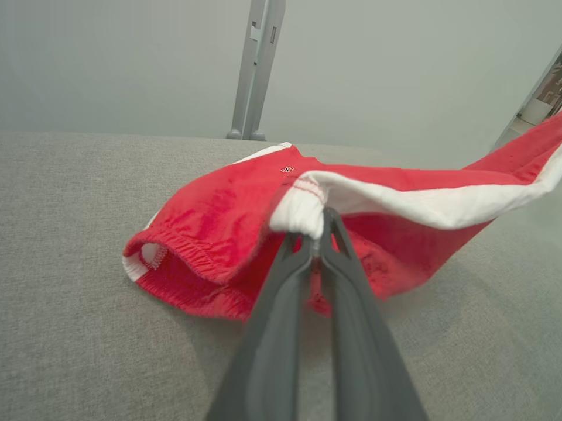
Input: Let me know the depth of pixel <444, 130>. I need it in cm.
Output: Close to 109.4 cm.
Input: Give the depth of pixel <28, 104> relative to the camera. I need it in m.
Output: The camera is 0.574 m from pixel <28, 104>.
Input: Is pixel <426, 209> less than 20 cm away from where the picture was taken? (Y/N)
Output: Y
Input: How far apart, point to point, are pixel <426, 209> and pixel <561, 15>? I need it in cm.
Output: roughly 144.7 cm
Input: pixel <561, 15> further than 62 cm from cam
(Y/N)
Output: Y
